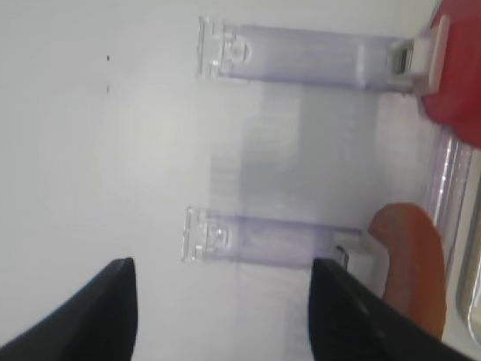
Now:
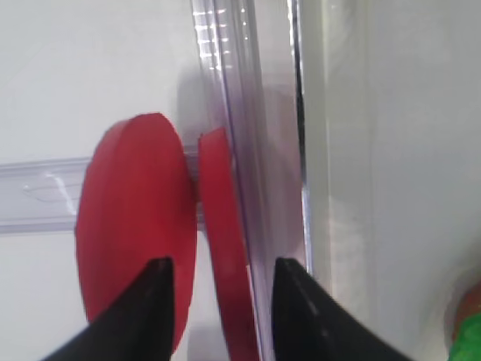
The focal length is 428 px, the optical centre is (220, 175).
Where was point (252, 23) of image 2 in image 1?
out of view
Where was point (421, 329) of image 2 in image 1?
out of view
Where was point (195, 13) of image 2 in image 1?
out of view
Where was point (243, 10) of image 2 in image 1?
out of view
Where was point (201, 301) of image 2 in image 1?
[395, 155]
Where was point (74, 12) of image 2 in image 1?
out of view
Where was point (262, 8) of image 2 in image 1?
out of view
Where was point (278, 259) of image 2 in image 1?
on the gripper
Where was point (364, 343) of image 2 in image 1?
on the gripper
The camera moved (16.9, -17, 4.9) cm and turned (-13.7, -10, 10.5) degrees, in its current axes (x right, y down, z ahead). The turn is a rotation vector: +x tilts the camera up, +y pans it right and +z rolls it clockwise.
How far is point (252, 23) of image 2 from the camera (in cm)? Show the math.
Same point in image 1: out of view, so can't triangulate
Estimated depth ~ 15.3 cm
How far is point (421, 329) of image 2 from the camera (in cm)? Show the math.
Same point in image 1: out of view, so can't triangulate
Estimated depth ~ 19.5 cm
